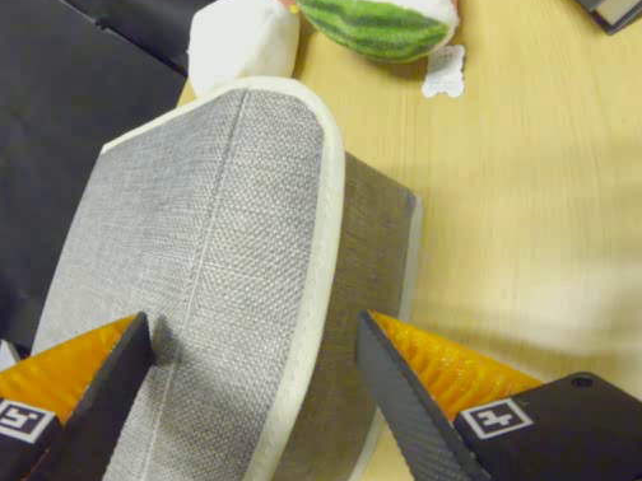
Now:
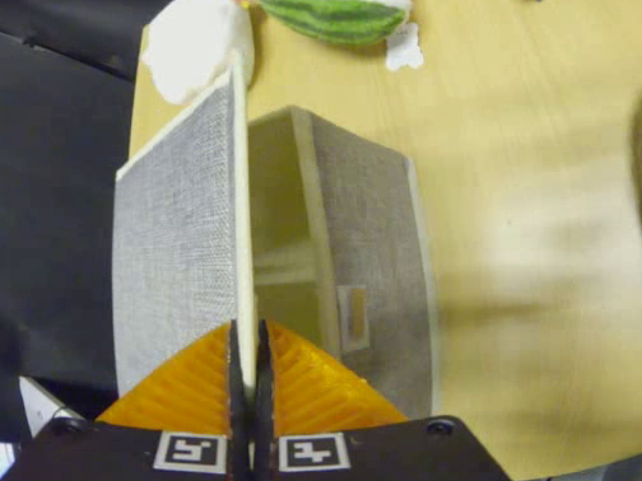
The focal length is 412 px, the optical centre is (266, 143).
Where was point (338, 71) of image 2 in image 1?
[369, 92]
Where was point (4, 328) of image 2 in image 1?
[3, 290]
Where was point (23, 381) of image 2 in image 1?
[4, 344]
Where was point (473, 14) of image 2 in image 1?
[531, 42]
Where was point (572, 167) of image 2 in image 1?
[609, 236]
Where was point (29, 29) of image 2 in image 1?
[104, 11]
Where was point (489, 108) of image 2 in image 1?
[526, 152]
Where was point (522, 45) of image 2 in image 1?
[582, 84]
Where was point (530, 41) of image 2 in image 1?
[592, 80]
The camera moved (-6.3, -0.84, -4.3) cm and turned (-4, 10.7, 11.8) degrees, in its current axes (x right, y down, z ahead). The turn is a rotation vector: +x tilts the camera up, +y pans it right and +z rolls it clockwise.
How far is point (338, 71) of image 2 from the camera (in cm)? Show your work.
In image 1: (369, 92)
Lens distortion: too large to triangulate
Depth by eye ≈ 42.9 cm
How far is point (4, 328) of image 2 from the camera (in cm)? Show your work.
In image 1: (3, 290)
Lens distortion: too large to triangulate
Depth by eye ≈ 77.3 cm
